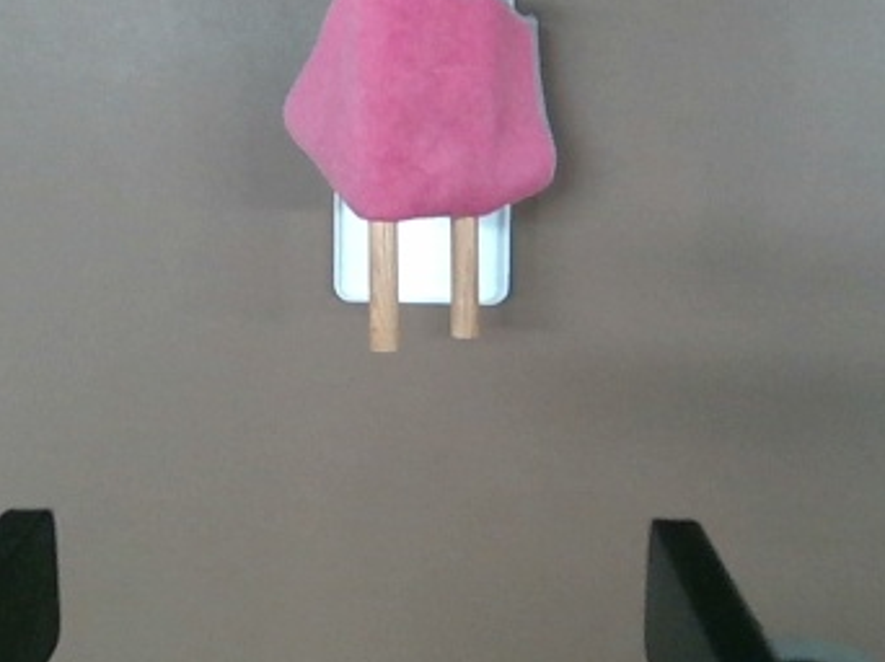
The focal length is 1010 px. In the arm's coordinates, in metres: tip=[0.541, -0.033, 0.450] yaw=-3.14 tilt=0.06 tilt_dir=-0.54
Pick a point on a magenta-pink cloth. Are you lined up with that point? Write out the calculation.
Magenta-pink cloth: at (417, 109)
Spot straight below the gripper: (440, 262)
Offset right in the image ≈ -0.006 m
Offset up in the image ≈ 0.086 m
Image right, in the arm's axes = (cos(yaw), sin(yaw)) = (cos(-3.14), sin(-3.14)) = (-1.000, -0.002)
Image up, in the arm's axes = (-sin(yaw), cos(yaw)) = (0.002, -1.000)
Move = offset right · image right + offset up · image up = -0.006 · (-1.000, -0.002) + 0.086 · (0.002, -1.000) = (0.006, -0.086) m
Target = tip + move = (0.541, -0.033) + (0.006, -0.086) = (0.547, -0.119) m
Length of the move = √(0.006² + (-0.086)²) = 0.086 m
Lined up (within 0.02 m)? 0.086 ≥ 0.02, so no
